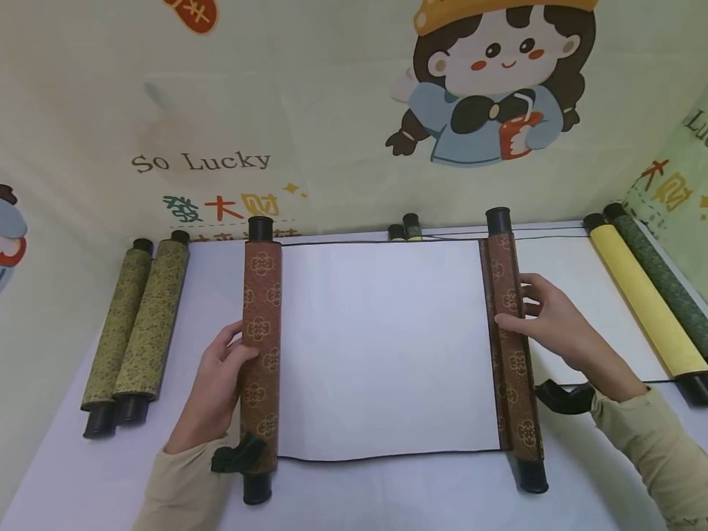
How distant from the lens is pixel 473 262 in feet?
1.478

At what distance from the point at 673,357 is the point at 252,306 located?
0.571 m

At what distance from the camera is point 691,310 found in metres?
0.476

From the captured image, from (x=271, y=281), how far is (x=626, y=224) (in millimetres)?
635

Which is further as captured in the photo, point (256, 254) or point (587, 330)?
point (256, 254)

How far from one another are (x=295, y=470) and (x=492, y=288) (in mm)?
358

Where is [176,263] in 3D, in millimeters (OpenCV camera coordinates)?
(-312, -4, 622)

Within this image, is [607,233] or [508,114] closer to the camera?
[508,114]

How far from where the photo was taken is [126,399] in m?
0.489

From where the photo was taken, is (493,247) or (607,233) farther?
(607,233)

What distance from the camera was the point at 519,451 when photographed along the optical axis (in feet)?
1.283

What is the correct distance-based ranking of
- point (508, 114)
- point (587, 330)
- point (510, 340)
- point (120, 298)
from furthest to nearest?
1. point (120, 298)
2. point (508, 114)
3. point (510, 340)
4. point (587, 330)

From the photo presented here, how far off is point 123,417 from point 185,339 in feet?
0.464

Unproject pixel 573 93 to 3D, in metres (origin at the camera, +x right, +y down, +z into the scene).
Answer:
(0.309, -0.271, 0.462)

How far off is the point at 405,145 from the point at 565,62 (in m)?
0.238

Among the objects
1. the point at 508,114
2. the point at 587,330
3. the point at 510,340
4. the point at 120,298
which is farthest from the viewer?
the point at 120,298

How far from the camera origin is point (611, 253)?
22.48 inches

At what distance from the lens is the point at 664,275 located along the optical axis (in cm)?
52.1

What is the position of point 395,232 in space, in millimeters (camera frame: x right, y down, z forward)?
(80, -71, 654)

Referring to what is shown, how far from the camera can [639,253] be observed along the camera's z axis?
0.558 meters

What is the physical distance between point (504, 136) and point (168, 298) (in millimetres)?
609

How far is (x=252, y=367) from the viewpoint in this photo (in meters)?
0.409

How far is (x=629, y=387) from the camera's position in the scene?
12.21 inches
